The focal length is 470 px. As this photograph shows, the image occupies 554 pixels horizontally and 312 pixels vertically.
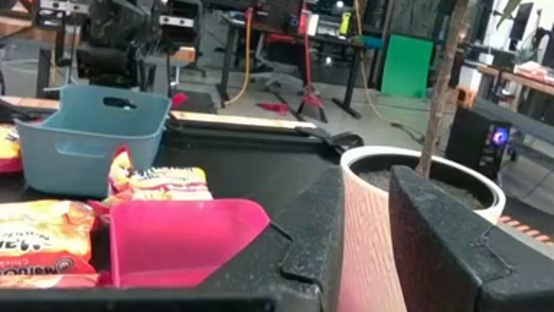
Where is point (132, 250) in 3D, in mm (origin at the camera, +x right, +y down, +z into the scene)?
(-118, 77, 414)

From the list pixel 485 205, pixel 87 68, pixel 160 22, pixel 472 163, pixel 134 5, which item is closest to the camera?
pixel 485 205

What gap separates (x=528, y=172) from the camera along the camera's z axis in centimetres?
352.7

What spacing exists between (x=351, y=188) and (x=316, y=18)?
424.0 cm

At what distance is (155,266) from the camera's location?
1.400 ft

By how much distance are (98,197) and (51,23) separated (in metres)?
1.27

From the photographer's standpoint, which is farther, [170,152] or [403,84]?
[403,84]

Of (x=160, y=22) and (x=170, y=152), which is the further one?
(x=170, y=152)

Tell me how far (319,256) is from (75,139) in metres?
0.49

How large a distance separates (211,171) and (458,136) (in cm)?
334.6

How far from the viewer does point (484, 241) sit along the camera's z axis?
0.07 meters

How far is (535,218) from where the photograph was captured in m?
2.85

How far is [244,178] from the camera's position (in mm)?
660

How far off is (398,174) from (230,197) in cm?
50.9

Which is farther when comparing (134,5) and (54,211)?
(134,5)

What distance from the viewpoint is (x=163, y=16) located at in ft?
1.96

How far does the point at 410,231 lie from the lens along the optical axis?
0.09 meters

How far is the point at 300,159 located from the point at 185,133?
0.609 ft

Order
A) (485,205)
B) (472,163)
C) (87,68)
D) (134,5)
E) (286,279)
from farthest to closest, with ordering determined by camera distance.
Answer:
(472,163) → (87,68) → (134,5) → (485,205) → (286,279)

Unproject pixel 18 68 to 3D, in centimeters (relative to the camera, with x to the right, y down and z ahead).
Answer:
(-113.1, -38.9, 218.8)

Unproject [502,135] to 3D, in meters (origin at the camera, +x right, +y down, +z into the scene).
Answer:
(1.691, -0.152, 3.387)

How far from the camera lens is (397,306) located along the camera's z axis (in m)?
0.34

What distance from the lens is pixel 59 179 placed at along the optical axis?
20.67 inches
